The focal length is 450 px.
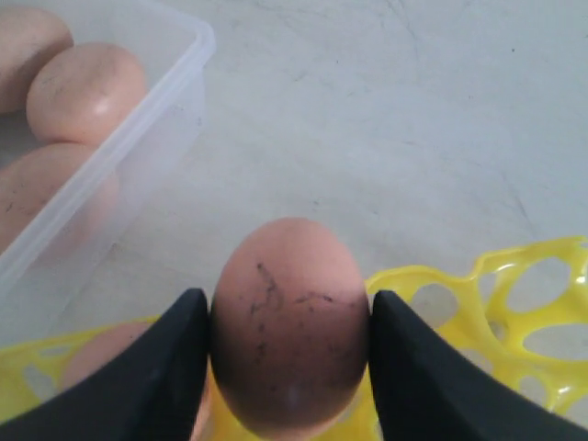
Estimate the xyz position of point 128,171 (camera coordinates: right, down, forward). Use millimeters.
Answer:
(-65, -12, 181)

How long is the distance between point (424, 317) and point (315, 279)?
0.11m

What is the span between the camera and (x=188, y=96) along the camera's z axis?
202 mm

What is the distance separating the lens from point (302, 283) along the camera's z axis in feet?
0.33

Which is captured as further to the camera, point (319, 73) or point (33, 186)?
point (319, 73)

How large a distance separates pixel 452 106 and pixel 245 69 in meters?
0.12

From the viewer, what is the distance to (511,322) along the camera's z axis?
19.4 centimetres

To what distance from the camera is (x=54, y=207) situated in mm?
147

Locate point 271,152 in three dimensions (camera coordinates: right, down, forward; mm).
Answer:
(-11, -25, 234)

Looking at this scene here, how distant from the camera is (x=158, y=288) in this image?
198mm

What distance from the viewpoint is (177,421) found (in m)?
0.09

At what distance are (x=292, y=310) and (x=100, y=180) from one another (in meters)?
0.10

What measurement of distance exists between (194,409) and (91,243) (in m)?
0.10

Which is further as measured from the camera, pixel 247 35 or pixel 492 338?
pixel 247 35

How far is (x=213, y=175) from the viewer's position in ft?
0.74

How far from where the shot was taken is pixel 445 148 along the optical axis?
0.797 ft

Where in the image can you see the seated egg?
[106, 353]

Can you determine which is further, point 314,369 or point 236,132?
point 236,132
